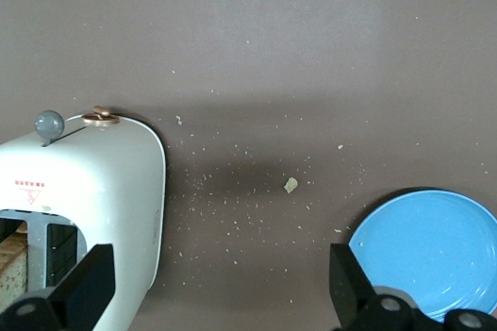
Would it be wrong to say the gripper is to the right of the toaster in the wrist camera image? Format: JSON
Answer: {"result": "no"}
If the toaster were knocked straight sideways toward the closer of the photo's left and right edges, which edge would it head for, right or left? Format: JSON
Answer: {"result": "left"}
